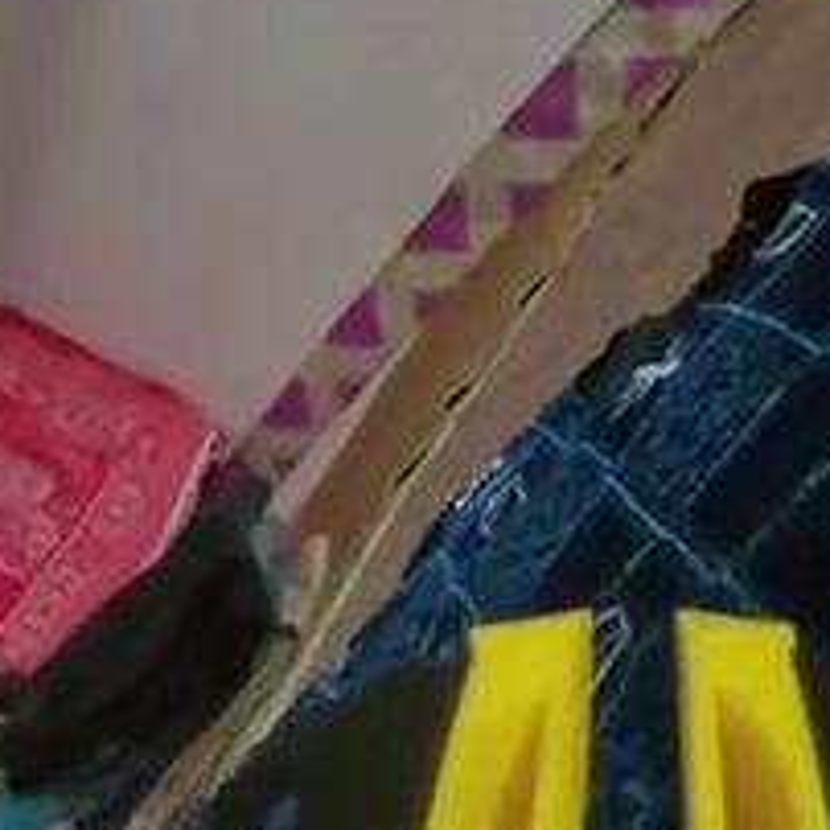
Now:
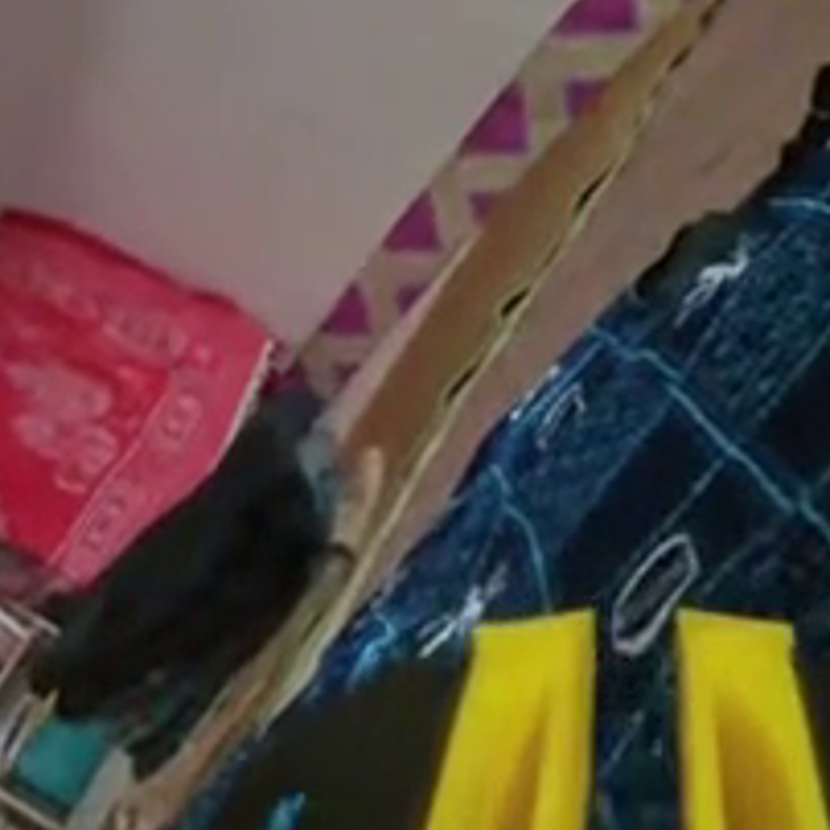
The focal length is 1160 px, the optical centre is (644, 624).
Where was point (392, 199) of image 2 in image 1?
[337, 294]
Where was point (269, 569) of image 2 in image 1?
[217, 649]
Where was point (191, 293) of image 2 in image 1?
[136, 383]
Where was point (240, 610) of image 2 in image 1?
[189, 687]
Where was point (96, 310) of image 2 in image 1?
[42, 396]
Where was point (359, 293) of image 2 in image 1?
[302, 386]
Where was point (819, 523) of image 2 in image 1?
[739, 592]
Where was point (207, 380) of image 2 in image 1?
[149, 468]
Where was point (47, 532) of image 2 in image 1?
out of view
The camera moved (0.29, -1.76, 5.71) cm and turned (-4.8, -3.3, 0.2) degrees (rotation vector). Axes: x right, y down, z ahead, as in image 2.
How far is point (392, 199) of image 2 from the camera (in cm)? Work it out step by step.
In image 1: (337, 294)
Lens distortion: too large to triangulate
Estimated depth: about 296.5 cm
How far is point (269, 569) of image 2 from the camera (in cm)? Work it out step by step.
In image 1: (217, 649)
Lens distortion: too large to triangulate
Estimated depth: about 111.3 cm
